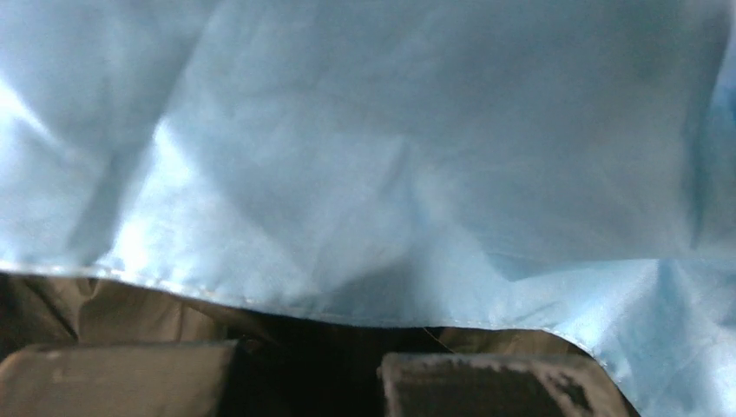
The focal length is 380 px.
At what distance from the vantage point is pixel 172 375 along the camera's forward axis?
0.104 feet

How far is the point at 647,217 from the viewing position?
0.563 feet

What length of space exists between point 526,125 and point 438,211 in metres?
0.060

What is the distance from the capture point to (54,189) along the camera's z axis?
0.141 m

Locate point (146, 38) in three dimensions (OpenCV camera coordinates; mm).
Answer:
(-89, -67, 145)

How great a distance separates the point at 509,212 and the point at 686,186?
0.282 ft

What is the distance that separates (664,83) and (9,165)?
0.277 metres

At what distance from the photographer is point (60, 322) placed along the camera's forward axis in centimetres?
14.5

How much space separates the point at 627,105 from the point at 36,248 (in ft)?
0.846

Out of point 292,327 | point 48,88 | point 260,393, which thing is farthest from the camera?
point 48,88

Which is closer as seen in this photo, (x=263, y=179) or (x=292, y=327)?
(x=292, y=327)

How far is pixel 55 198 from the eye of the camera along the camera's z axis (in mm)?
141

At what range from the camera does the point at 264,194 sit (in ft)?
0.516

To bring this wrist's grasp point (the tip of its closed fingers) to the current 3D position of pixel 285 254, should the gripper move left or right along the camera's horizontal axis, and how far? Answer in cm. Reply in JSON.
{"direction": "left", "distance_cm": 2.9}

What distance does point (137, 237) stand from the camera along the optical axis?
0.487 ft

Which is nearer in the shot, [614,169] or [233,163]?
[233,163]

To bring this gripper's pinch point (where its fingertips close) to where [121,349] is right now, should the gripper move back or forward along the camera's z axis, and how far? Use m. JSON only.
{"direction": "back", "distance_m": 0.115}

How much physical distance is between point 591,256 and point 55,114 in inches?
8.89

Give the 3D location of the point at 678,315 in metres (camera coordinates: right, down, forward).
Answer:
(0.127, 0.044, 0.154)

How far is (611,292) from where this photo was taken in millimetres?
158

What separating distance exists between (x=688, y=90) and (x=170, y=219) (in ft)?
0.786

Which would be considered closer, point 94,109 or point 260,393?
point 260,393

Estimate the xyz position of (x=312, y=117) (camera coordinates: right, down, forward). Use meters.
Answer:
(-0.026, -0.039, 0.160)

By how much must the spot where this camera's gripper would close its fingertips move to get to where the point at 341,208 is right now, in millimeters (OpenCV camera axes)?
(-6, -25, 12)

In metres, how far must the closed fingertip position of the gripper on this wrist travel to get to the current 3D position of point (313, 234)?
0.024

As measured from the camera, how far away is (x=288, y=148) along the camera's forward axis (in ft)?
0.522

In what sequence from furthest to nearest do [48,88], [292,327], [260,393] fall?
[48,88], [292,327], [260,393]
